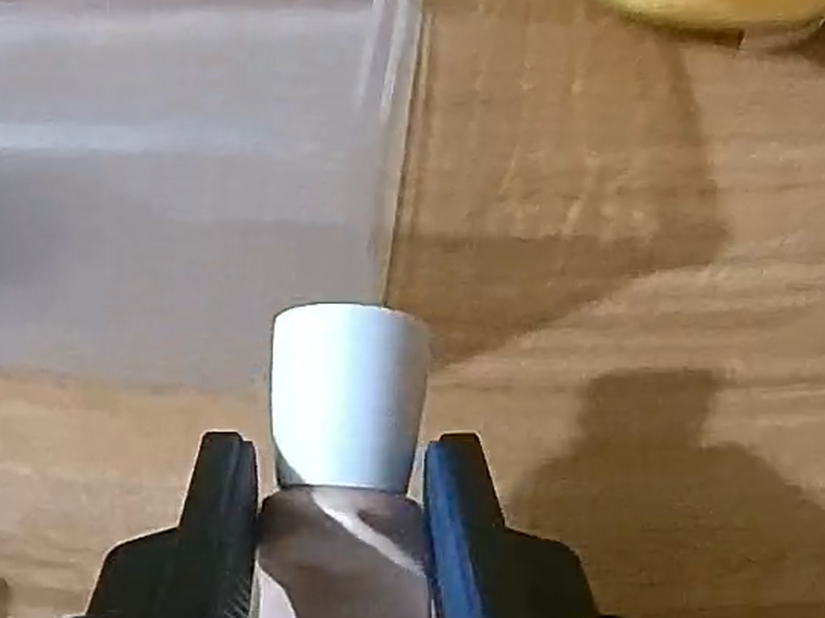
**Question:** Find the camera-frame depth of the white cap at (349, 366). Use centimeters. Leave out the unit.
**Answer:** 12.2

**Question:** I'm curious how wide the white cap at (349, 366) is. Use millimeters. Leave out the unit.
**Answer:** 20

